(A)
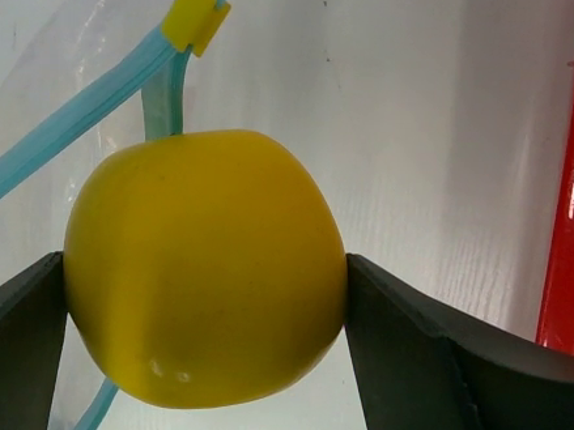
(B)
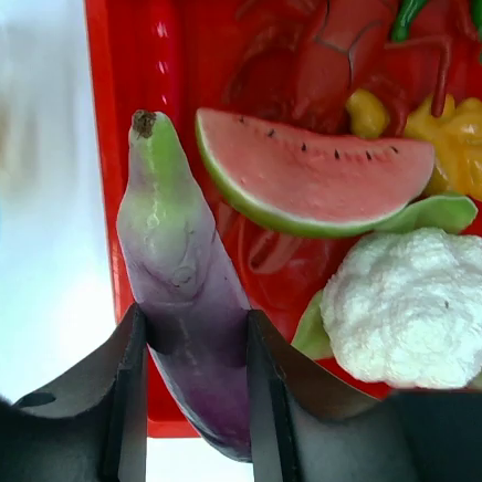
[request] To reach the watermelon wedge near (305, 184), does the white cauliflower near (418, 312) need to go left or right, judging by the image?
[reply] Left
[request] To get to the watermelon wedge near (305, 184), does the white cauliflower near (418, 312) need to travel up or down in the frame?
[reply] Up
